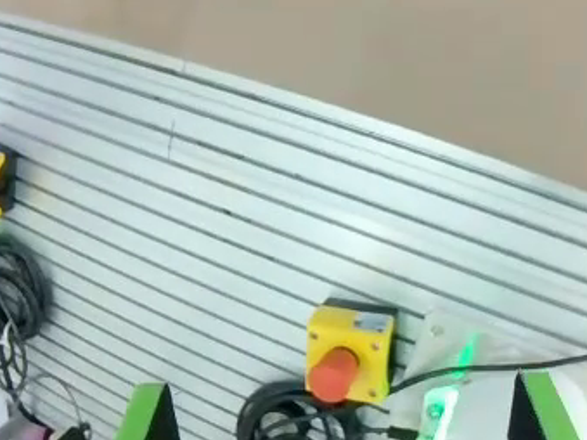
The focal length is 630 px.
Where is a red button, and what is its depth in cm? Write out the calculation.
Position in the image: (331, 375)
Edges: (320, 399), (346, 348)
Apparent size = √((346 − 320)² + (399 − 348)²) = 57 px
Physical size ≈ 5.1 cm
Depth = focal length × physical size ÷ apparent size = 630 × 5.1 ÷ 57 = 56.4 cm
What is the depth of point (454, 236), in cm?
54.6
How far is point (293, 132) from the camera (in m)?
0.57
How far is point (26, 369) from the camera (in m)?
0.81
